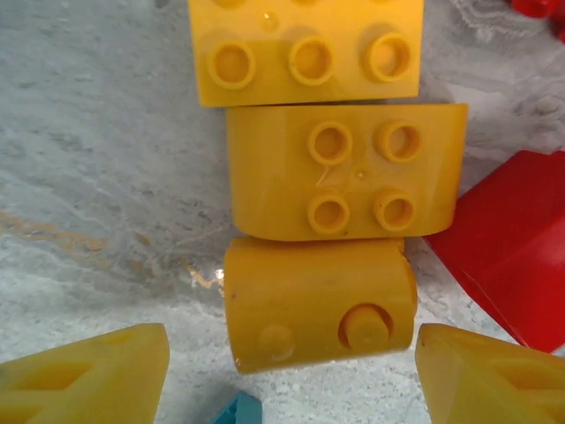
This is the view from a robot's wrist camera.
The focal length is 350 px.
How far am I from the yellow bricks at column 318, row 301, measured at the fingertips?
That's about 2.1 cm.

